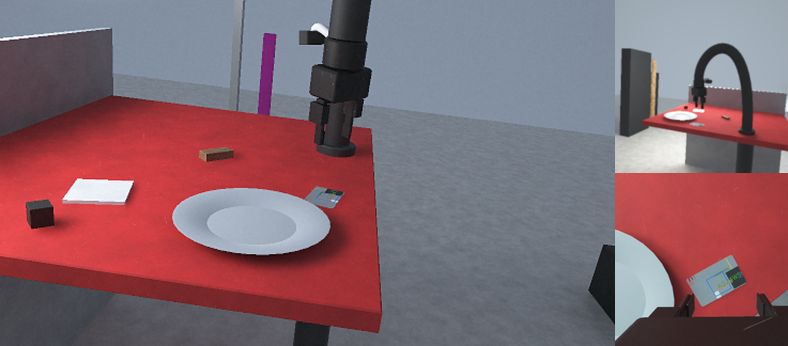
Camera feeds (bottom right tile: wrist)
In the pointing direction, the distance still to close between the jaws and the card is 9.9 cm.
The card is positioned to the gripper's left.
